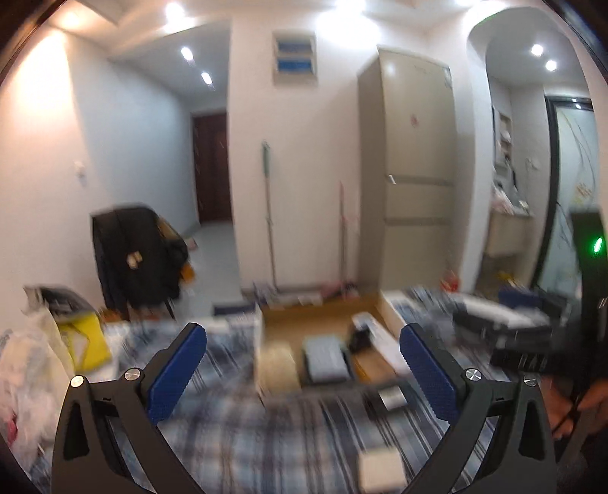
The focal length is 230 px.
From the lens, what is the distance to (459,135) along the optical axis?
1.325 metres

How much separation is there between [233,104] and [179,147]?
8.202ft

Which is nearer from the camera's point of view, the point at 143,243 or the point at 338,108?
the point at 143,243

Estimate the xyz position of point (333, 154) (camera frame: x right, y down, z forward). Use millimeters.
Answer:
(210, -737, 1567)

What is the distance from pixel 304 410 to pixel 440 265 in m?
1.524

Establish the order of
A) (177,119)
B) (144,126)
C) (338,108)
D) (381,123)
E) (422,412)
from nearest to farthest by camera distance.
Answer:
(422,412) < (381,123) < (338,108) < (144,126) < (177,119)

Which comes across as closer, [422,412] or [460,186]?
[422,412]

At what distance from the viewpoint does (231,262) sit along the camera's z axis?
257.3 centimetres

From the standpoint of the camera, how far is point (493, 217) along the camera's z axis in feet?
4.699

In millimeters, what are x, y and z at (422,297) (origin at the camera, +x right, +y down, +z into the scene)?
(271, 94, 481)

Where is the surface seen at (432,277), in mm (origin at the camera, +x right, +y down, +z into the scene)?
(901, 145, 1463)

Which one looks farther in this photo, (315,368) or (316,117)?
(316,117)

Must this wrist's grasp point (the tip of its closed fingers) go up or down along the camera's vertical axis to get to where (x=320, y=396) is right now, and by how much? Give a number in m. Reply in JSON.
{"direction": "down", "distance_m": 0.140}

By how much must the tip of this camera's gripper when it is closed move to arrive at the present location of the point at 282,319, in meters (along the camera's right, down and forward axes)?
(-0.038, 0.080, 0.287)

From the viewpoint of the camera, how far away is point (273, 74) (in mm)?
1301

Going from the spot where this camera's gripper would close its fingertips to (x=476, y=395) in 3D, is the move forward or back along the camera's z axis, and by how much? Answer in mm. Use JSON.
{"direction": "back", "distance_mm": 80}

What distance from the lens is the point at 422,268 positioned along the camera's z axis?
1.423 meters

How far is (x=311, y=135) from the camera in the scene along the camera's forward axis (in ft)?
4.939

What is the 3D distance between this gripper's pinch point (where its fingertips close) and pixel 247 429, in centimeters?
21.8

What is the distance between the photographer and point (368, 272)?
1642 mm

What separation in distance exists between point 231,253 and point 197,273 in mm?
616

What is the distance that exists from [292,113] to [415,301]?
4.929 ft

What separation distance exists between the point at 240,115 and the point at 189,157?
2.889 m

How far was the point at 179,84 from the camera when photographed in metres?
2.371

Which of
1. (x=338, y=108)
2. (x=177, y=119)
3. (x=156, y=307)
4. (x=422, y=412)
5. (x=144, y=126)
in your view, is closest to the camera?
(x=422, y=412)

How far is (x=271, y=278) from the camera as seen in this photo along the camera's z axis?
1.863m

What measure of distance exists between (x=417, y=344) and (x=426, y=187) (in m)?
1.389
